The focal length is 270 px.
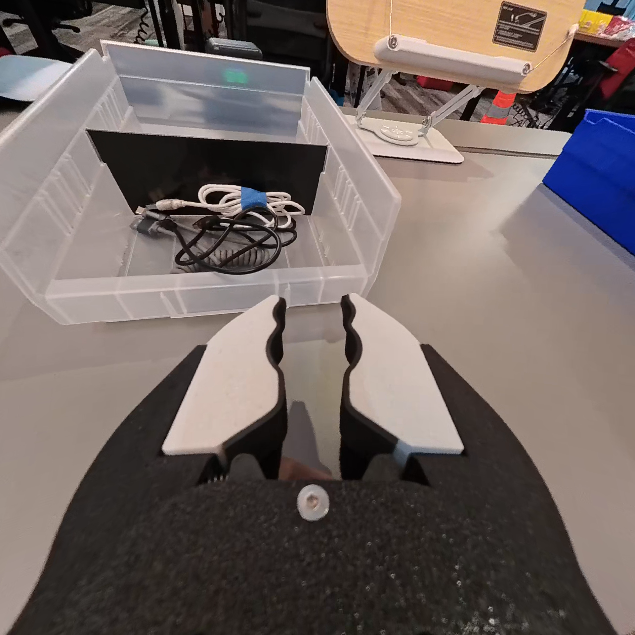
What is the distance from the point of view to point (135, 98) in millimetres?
297

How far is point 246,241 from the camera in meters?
0.254

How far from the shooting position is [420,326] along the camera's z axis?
23.6cm

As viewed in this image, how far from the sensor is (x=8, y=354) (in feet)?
0.573

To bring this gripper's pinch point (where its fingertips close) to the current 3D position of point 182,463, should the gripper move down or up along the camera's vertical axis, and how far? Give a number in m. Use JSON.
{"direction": "down", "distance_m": 0.042}

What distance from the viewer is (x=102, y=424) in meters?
0.158

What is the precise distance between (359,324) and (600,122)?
546 millimetres

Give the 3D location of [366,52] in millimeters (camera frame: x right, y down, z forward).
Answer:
(61, -326, 327)

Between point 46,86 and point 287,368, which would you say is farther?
point 46,86

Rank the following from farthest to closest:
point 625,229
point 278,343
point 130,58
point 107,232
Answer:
point 625,229, point 130,58, point 107,232, point 278,343

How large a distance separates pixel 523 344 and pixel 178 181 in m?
0.351

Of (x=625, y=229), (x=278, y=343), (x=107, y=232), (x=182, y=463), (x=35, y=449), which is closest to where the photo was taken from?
(x=182, y=463)

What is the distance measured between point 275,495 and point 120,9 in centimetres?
608.1

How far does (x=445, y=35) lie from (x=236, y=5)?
1.537 metres

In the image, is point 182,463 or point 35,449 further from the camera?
point 35,449

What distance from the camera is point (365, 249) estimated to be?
195mm

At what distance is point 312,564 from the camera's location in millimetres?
42

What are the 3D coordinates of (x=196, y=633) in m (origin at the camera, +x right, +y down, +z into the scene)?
(-0.016, 0.043, 0.036)

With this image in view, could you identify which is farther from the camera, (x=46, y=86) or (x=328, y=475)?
(x=46, y=86)

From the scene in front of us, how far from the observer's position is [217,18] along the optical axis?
9.429 ft

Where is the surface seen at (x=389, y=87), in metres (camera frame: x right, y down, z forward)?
(0.888, -2.852, 3.303)

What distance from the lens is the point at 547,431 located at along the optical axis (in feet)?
0.635

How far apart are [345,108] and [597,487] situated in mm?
688

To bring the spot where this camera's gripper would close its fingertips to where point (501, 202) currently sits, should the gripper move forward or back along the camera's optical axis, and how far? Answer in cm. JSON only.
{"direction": "forward", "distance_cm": 26.1}

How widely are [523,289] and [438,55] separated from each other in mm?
300

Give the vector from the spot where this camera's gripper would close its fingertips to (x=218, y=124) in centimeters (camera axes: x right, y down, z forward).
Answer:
(-12.3, -23.2, 19.0)

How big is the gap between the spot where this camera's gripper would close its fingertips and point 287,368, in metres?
0.073
